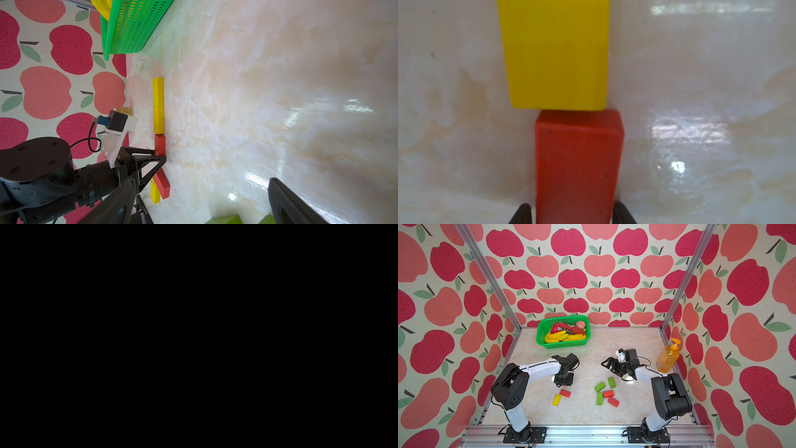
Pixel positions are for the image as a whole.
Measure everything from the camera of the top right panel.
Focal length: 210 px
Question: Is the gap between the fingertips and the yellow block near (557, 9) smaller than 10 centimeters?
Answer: Yes.

